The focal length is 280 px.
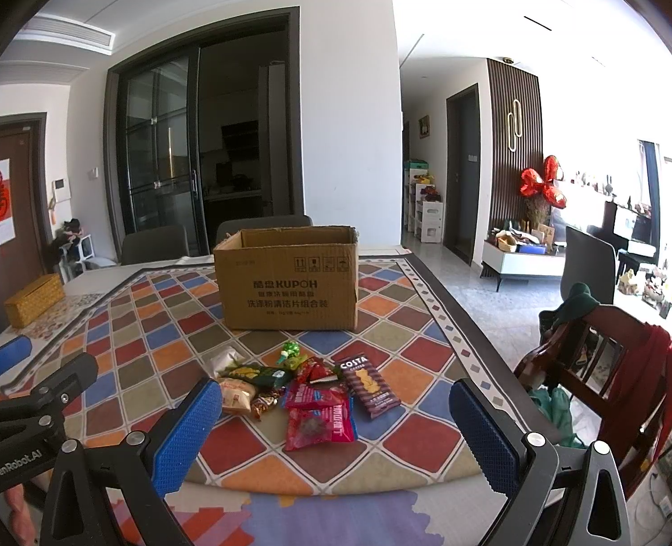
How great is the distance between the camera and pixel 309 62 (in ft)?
4.303

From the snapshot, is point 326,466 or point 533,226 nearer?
point 326,466

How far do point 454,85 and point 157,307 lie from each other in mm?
3724

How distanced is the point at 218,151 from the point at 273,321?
3770mm

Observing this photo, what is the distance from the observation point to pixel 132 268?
0.884 m

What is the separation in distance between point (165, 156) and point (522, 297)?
3207 mm

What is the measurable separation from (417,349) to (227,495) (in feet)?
1.099

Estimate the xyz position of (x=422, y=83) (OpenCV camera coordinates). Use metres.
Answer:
(1.164, -2.641, 3.016)

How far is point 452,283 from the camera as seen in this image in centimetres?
248.2

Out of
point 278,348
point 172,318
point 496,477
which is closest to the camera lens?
point 496,477

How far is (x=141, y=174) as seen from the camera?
1.631m

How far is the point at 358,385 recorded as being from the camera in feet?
1.021

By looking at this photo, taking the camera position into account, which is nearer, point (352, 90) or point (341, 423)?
point (341, 423)

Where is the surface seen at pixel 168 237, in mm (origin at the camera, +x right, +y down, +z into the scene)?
(-724, -167, 1040)

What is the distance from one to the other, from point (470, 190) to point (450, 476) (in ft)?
11.159

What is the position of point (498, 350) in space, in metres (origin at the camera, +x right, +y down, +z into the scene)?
(1.046, 0.477, 1.500)

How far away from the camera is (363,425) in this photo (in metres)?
0.274

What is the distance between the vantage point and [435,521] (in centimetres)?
15.5

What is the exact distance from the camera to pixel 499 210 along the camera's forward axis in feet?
7.781

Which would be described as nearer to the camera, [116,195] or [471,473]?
[471,473]

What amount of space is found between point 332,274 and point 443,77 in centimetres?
364.7

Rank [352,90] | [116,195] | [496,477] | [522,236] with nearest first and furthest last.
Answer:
[496,477]
[352,90]
[116,195]
[522,236]

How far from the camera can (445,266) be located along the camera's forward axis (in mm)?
2912
